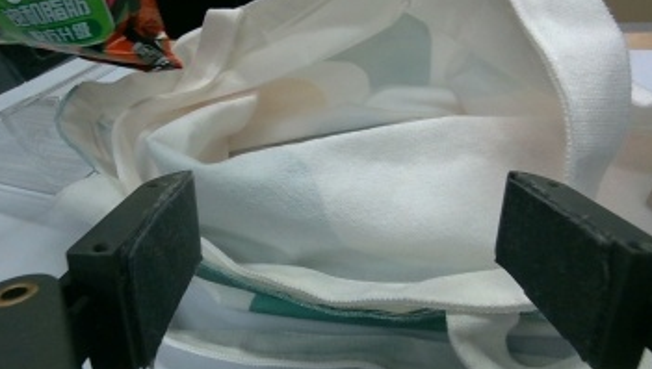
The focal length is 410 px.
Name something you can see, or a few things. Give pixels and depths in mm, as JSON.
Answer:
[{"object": "chip bag", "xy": [64, 4], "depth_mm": 172}]

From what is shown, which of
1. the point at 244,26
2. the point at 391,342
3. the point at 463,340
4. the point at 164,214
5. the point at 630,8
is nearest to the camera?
the point at 164,214

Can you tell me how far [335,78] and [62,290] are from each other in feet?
0.825

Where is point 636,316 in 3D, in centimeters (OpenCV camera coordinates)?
(5.3, 2.2, 6.8)

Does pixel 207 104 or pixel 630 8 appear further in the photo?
pixel 630 8

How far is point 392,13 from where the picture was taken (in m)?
0.260

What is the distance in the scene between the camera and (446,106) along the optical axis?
0.929 ft

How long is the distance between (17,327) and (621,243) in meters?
0.094

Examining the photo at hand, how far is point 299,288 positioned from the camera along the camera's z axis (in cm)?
15.8

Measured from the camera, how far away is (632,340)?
7.0cm

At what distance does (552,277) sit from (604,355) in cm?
1.6

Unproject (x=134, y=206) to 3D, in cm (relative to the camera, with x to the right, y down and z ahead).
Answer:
(-3.9, 0.5, 8.3)

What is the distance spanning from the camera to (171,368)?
0.185 m

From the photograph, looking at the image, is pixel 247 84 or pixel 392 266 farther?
pixel 247 84

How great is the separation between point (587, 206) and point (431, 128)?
0.111 metres

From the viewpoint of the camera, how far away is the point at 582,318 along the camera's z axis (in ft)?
0.245

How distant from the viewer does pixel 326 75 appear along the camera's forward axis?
0.291m

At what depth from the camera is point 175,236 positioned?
0.288 ft
